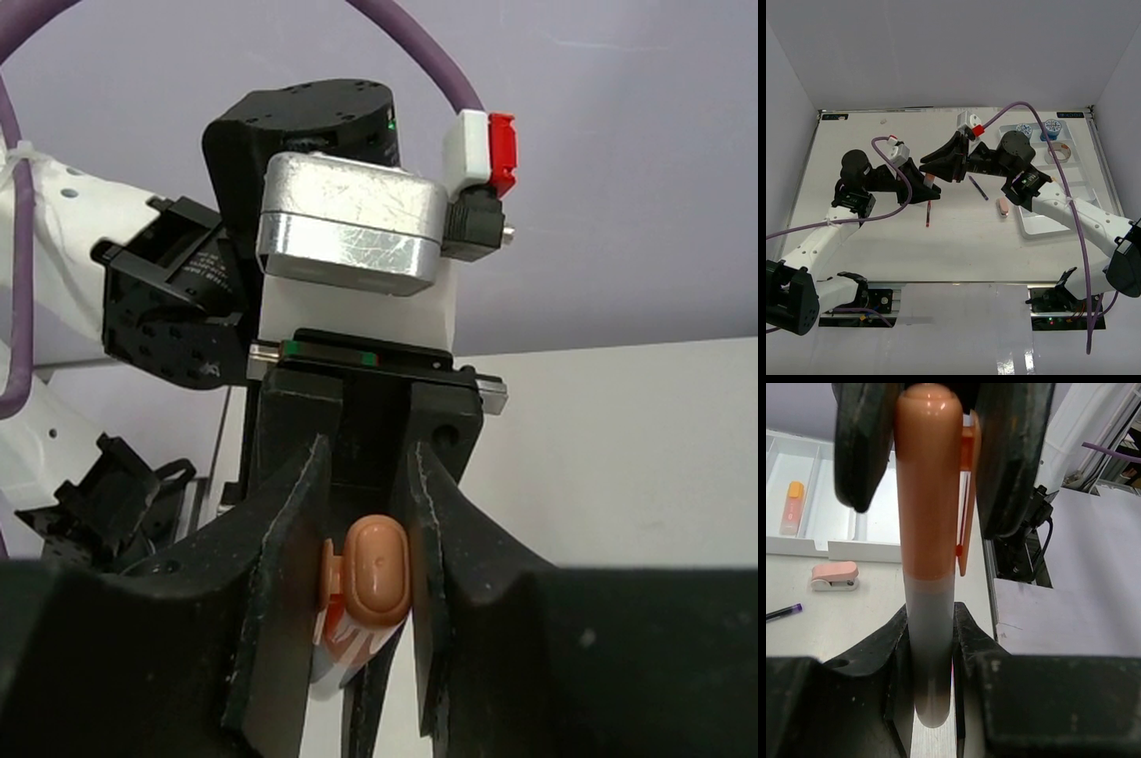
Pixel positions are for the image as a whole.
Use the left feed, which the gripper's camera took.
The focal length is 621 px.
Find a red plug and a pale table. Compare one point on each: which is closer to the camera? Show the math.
Red plug: at (498, 145), depth ≈ 14.9 cm
Pale table: at (679, 458), depth ≈ 57.8 cm
Comparison: 14.9 < 57.8
Answer: red plug
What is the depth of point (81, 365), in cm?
74.0
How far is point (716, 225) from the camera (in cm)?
70.5
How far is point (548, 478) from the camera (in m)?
0.571
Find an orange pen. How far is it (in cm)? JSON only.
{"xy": [373, 577], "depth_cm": 11.8}
